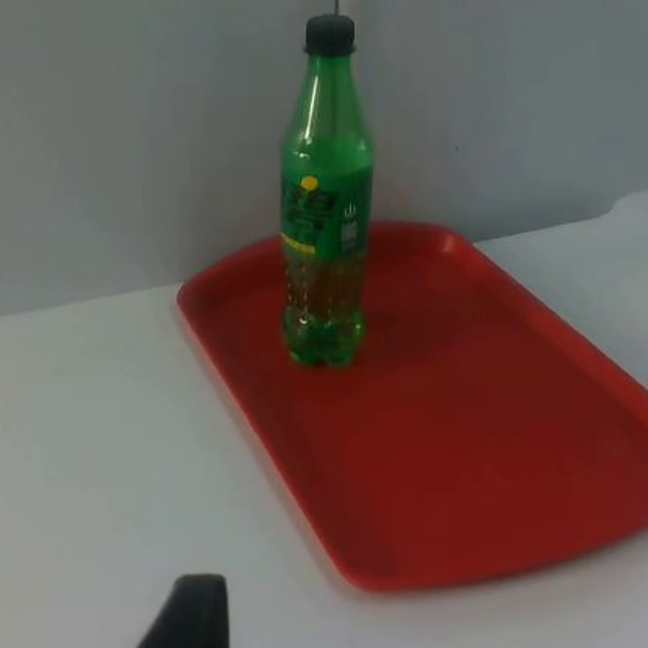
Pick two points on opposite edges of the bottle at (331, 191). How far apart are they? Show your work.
Actual size ≈ 5.6 cm
Edge pixels: (281, 191), (370, 191)
Apparent size = 370 - 281 = 89 px
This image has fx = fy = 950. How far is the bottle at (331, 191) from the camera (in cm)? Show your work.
Distance = focal length × actual size / apparent size = 950 × 5.6 / 89 = 59.8 cm
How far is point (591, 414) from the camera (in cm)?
63.8
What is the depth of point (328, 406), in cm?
65.1
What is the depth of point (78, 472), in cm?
60.5
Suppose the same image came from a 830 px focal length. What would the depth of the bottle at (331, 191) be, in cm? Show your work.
Distance = focal length × actual size / apparent size = 830 × 5.6 / 89 = 52.2 cm
